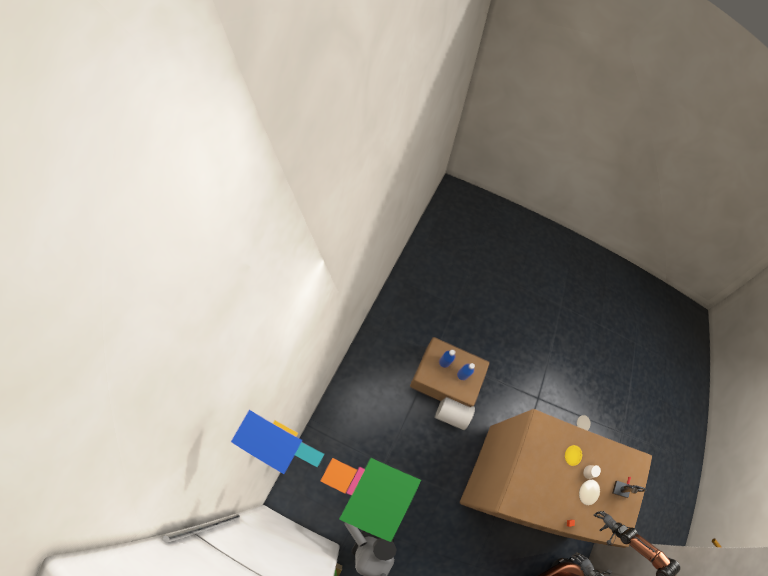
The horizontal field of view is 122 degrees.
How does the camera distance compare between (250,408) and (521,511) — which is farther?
(521,511)

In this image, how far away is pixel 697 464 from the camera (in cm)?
222.4

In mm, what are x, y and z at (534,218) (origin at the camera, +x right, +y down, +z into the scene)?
(1544, -713, 3422)

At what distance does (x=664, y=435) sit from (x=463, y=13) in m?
3.647

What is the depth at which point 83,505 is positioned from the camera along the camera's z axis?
1.481 feet

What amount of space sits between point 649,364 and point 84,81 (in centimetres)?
389.5

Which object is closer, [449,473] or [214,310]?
[214,310]

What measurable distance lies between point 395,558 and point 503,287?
2304mm

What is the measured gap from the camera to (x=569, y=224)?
11.030ft

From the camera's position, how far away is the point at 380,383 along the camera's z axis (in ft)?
8.264

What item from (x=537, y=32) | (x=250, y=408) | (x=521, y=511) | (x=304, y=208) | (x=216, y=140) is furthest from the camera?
(x=537, y=32)

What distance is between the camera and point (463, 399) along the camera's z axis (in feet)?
7.490

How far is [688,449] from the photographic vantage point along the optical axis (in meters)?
2.303

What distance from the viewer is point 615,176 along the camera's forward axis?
265.6cm

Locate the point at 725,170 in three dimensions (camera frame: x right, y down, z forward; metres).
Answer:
(2.882, -0.991, 1.935)

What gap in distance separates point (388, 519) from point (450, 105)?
247.8cm

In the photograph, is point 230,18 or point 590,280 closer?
point 230,18

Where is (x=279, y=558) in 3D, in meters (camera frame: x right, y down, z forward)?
(-0.445, 1.152, 1.183)

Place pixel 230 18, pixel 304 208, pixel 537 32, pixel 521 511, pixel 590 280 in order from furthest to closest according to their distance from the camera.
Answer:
pixel 590 280 > pixel 537 32 > pixel 521 511 > pixel 304 208 > pixel 230 18

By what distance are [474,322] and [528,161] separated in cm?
159.9

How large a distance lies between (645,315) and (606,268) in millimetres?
648

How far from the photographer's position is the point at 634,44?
5.567ft

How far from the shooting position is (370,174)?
1397mm
